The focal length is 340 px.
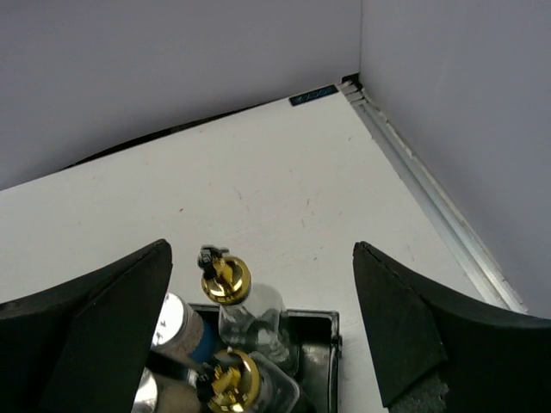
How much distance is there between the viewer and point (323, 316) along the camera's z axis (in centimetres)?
39.4

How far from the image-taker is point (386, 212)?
0.550 m

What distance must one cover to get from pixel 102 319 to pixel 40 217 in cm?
72.2

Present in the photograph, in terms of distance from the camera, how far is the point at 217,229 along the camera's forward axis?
586 mm

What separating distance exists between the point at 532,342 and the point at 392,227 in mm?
507

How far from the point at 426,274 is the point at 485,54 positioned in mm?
295

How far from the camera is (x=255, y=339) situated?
28.5 centimetres

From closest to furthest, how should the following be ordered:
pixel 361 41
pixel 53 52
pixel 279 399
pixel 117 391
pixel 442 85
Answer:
pixel 117 391
pixel 279 399
pixel 442 85
pixel 53 52
pixel 361 41

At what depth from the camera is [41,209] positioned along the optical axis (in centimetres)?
68.4

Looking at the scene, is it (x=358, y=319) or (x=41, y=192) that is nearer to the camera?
(x=358, y=319)

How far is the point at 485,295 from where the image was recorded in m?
0.455

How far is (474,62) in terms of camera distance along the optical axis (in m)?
0.431

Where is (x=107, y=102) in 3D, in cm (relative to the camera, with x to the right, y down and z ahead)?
(-34.6, -22.4, 68.7)

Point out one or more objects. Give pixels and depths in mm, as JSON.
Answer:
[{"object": "gold-topped bottles", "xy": [225, 277], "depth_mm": 229}]

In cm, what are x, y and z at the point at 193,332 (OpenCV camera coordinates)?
(-9.1, 13.3, 36.9)

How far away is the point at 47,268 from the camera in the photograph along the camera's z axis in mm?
597

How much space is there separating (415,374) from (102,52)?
0.709m

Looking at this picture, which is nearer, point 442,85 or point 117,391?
point 117,391
